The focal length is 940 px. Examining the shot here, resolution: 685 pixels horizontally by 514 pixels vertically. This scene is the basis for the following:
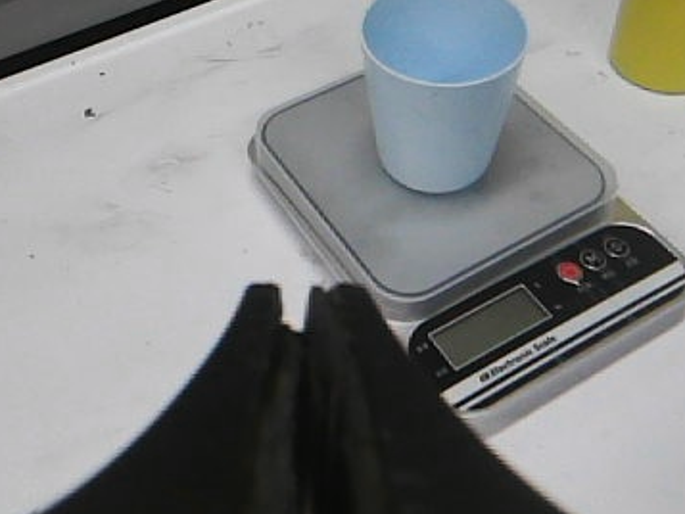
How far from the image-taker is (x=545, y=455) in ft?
1.38

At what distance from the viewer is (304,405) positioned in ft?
0.36

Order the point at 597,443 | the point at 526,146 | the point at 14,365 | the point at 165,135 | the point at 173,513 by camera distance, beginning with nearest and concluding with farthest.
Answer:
the point at 173,513 → the point at 597,443 → the point at 14,365 → the point at 526,146 → the point at 165,135

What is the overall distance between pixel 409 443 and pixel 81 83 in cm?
53.5

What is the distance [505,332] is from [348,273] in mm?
77

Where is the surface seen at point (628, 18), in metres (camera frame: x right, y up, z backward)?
(0.167, 0.139, -0.542)

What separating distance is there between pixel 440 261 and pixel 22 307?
20.8 cm

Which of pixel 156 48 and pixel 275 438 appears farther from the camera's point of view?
pixel 156 48

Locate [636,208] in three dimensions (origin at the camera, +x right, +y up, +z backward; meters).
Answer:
(0.155, 0.026, -0.504)

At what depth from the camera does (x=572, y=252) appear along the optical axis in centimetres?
45.9

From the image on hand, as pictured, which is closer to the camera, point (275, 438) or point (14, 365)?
point (275, 438)

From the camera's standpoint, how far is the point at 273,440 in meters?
0.09

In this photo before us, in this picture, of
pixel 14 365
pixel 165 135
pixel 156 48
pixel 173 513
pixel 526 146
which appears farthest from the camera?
pixel 156 48

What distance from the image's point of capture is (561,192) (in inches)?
18.26

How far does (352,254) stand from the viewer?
17.39 inches

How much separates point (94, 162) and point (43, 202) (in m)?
0.04

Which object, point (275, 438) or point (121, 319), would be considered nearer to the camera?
point (275, 438)

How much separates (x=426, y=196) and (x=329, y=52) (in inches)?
6.68

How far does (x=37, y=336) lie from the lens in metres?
0.46

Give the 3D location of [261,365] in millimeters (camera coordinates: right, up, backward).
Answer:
(-8, -11, -100)

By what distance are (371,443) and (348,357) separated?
0.73 inches

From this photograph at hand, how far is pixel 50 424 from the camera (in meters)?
0.43

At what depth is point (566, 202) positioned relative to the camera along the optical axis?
1.511ft
